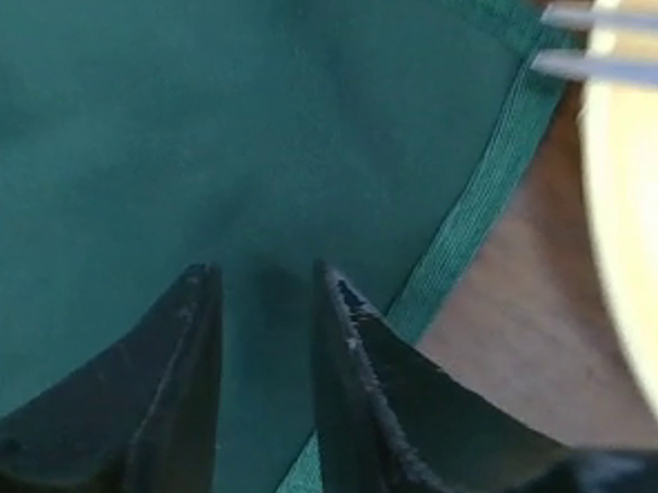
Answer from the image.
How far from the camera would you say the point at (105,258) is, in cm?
16.7

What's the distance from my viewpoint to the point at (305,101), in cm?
15.5

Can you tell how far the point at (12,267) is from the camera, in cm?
16.8

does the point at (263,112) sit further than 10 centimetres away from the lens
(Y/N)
Y

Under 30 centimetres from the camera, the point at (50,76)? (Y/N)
Y

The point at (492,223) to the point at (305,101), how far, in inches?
1.6

